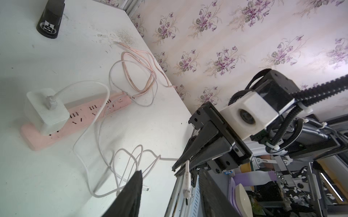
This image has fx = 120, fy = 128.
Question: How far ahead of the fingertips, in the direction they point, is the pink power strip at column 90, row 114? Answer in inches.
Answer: 7.0 inches

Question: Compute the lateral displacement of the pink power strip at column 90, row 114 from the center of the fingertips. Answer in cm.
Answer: 18.6 centimeters to the left

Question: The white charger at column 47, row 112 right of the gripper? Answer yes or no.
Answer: No

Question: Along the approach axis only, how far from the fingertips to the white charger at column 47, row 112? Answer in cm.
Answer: 9.5 centimeters

